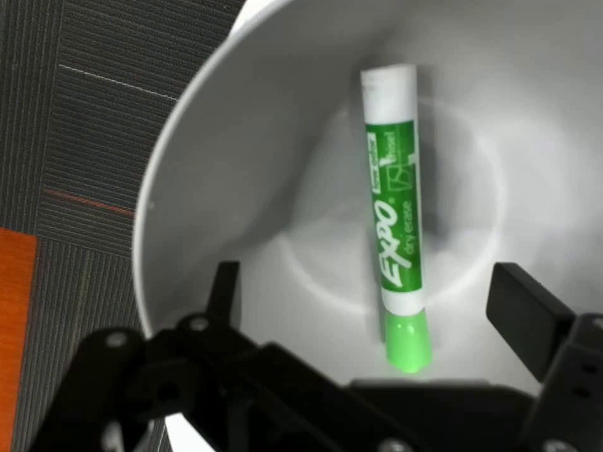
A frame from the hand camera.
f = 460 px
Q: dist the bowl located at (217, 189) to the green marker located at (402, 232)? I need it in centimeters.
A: 6.8 cm.
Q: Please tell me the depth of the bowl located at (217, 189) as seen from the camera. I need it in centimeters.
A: 15.4 cm.
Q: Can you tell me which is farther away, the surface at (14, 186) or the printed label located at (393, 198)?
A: The surface at (14, 186).
